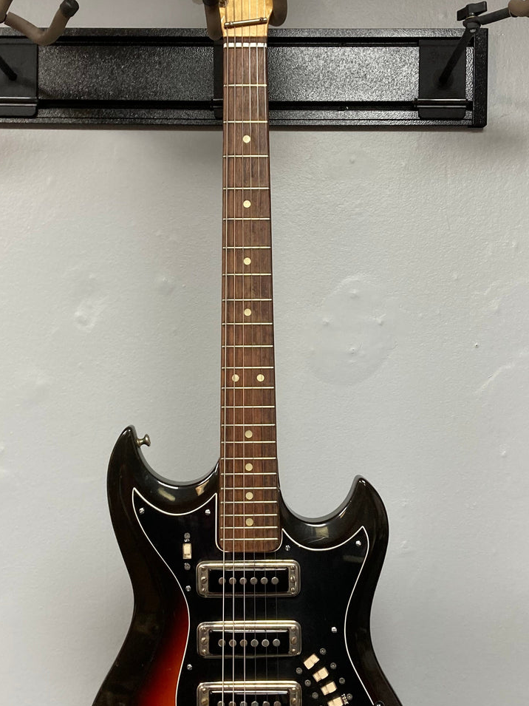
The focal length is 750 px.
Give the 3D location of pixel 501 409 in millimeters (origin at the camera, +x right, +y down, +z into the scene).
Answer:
(346, 82, 1101)

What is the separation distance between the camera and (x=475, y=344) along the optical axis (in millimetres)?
1098

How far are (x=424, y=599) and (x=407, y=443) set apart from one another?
23 centimetres

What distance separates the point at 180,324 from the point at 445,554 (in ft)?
1.67

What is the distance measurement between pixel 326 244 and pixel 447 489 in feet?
1.31

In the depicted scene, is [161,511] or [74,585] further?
[74,585]

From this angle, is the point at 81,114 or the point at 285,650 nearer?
the point at 285,650

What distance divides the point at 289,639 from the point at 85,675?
14.9 inches

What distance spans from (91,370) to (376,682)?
56 centimetres

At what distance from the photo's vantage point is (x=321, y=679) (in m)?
0.87

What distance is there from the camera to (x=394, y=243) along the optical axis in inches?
43.0

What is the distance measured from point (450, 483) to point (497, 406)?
0.43 feet

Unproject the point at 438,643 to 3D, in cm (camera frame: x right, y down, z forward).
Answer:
(25, 42, 110)

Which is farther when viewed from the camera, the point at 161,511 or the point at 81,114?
the point at 81,114

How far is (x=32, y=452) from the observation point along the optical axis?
108 centimetres

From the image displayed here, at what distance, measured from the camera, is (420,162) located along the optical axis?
1092 mm

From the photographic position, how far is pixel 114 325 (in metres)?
1.08

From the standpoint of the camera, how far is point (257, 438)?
90 centimetres

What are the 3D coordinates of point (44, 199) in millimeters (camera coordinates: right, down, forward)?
(-321, -223, 1078)

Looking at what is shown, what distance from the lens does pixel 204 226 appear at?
108cm

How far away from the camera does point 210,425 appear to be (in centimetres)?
108
